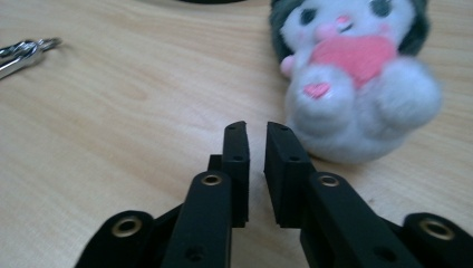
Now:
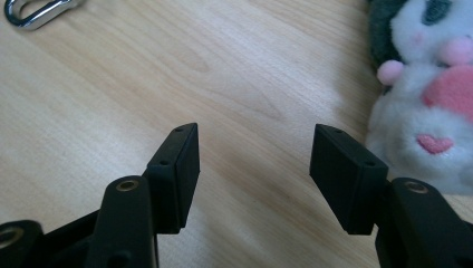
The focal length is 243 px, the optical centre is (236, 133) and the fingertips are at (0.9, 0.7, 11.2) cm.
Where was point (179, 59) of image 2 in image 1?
[120, 93]
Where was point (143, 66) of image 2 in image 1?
[86, 101]
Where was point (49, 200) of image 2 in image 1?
out of view
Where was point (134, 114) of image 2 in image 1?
[71, 141]
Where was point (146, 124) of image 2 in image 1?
[83, 148]
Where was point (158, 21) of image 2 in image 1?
[105, 67]
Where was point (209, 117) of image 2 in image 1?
[145, 135]
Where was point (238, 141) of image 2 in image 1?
[173, 152]
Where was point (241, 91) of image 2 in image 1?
[176, 110]
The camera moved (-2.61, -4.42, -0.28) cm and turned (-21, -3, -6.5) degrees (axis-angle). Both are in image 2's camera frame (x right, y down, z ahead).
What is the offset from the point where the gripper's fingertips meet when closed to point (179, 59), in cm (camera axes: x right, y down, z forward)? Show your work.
In image 1: (120, 93)
Lens distortion: small
Without the rotation = (120, 93) rotated by (21, 3, 6.5) degrees = (130, -22)
Disparity in y = -22 - 59 = -81 px
Pixels from centre = -22 - 133 = -155 px
Depth = (focal length * move down - pixels from centre * move ahead) / disparity = (243 * (-4.42) - (-155) * (-0.28)) / (-81) = (-1074.06 - 43.4) / (-81) = -1117.46 / (-81) = 13.8 cm
Right of the camera = (x - centre x) * depth / focal length = (179 - 236) * 13.8 / 243 = -3.2 cm
Down from the camera = (y - centre y) * depth / focal length = (59 - 133) * 13.8 / 243 = -4.2 cm
From the fingertips = (right, down, depth) - fingertips = (-3.2, -4.2, 13.8) - (0.9, 0.7, 11.2) = (-4.1, -4.9, 2.6) cm
Between the fingers? no
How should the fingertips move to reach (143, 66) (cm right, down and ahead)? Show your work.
In image 1: (86, 101)
Lens distortion: small
Without the rotation = (86, 101) rotated by (21, 3, 6.5) degrees = (94, -15)
Disparity in y = -15 - 66 = -81 px
Pixels from centre = -15 - 133 = -148 px
Depth = (focal length * move down - pixels from centre * move ahead) / disparity = (243 * (-4.42) - (-148) * (-0.28)) / (-81) = (-1074.06 - 41.44) / (-81) = -1115.5 / (-81) = 13.8 cm
Right of the camera = (x - centre x) * depth / focal length = (143 - 236) * 13.8 / 243 = -5.3 cm
Down from the camera = (y - centre y) * depth / focal length = (66 - 133) * 13.8 / 243 = -3.8 cm
From the fingertips = (right, down, depth) - fingertips = (-5.3, -3.8, 13.8) - (0.9, 0.7, 11.2) = (-6.2, -4.5, 2.6) cm
Between the fingers? no
